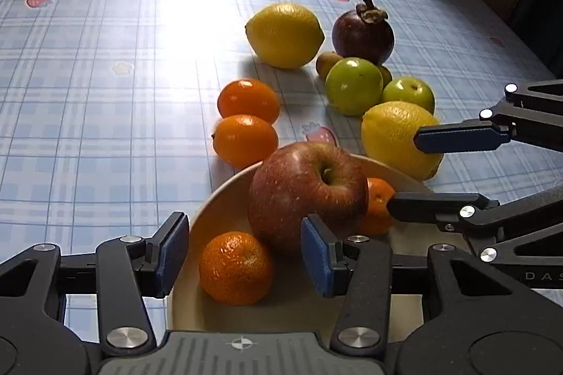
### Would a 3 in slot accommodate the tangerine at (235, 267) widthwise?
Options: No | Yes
Yes

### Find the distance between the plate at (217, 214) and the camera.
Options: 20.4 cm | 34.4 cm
20.4 cm

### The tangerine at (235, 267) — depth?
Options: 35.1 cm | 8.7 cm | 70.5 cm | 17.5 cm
17.5 cm

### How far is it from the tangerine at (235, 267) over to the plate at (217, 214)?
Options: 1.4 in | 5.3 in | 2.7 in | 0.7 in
1.4 in

